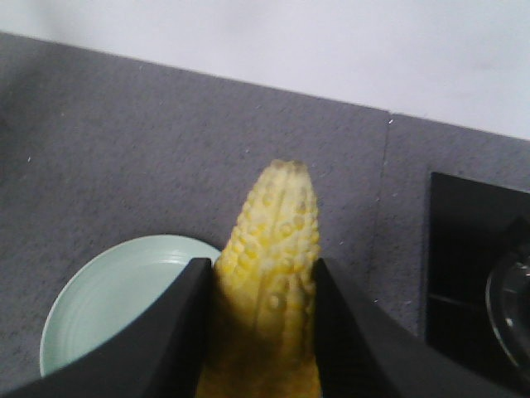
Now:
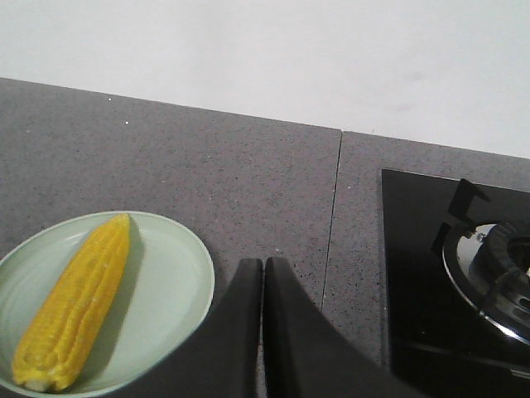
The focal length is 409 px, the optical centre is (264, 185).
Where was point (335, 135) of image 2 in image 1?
[383, 120]
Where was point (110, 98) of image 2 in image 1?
[141, 66]
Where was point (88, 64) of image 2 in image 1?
[116, 27]
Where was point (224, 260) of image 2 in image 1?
hidden
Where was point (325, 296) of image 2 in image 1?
hidden
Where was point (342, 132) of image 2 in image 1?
[390, 115]
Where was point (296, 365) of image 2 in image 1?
on the gripper
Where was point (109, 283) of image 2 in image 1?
hidden
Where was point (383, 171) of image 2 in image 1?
[433, 175]
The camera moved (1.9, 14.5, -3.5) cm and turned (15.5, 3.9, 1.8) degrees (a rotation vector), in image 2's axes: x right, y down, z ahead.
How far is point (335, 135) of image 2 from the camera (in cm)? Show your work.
Same point in image 1: (383, 120)
Lens distortion: small
With the camera's turn undone = (383, 120) rotated by (-15.5, -3.9, -1.8) degrees = (352, 228)
Shift in y = 228 - 135 = 93 px
Pixels from centre = 228 - 185 = 43 px
Depth = (focal length × move down - pixels from centre × move ahead) / shift = (409 × 14.5 - 43 × (-3.5)) / 93 = (5930.5 - (-150.5)) / 93 = 6081 / 93 = 65.4 cm
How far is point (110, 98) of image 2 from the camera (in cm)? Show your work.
Same point in image 1: (141, 66)
Lens distortion: small
With the camera's turn undone = (141, 66) rotated by (-15.5, -3.9, -1.8) degrees = (113, 183)
Shift in y = 183 - 98 = 85 px
Pixels from centre = 183 - 185 = -2 px
Depth = (focal length × move down - pixels from centre × move ahead) / shift = (409 × 14.5 - (-2) × (-3.5)) / 85 = (5930.5 - 7) / 85 = 5923.5 / 85 = 69.7 cm
